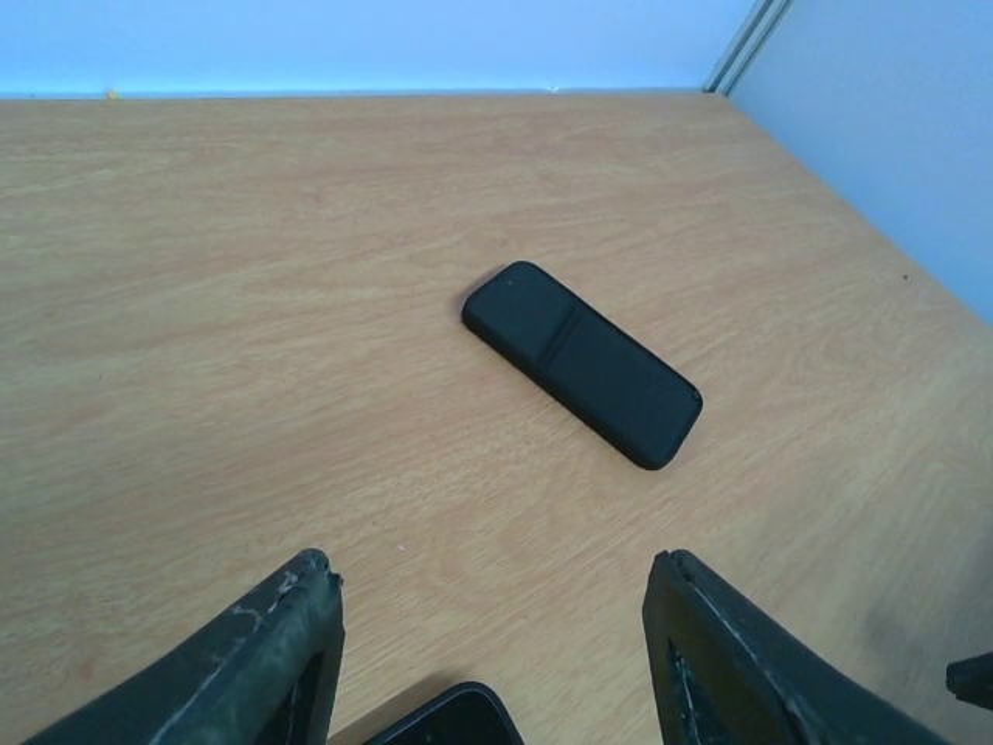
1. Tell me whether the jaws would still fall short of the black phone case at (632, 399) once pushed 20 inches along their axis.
no
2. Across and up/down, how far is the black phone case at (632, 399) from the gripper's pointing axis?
Shift 3.1 inches to the right and 4.1 inches down.
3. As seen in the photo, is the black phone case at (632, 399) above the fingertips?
Yes.
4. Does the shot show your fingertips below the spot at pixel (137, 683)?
No.
